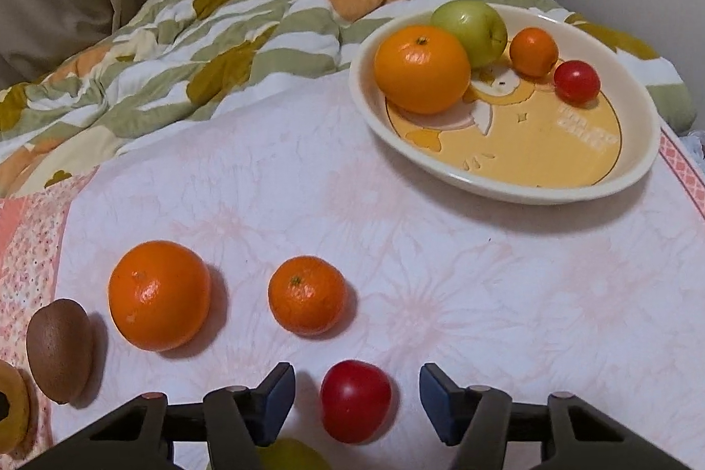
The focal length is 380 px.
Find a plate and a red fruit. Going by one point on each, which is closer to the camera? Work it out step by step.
Plate: at (512, 142), depth ≈ 20.6 cm
Red fruit: at (356, 391), depth ≈ 13.7 cm
Comparison: 13.7 < 20.6
Closer: red fruit
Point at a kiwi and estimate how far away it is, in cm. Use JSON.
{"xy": [60, 334], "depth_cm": 17.1}
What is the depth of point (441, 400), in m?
0.108
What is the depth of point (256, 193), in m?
0.226
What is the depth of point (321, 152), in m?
0.231
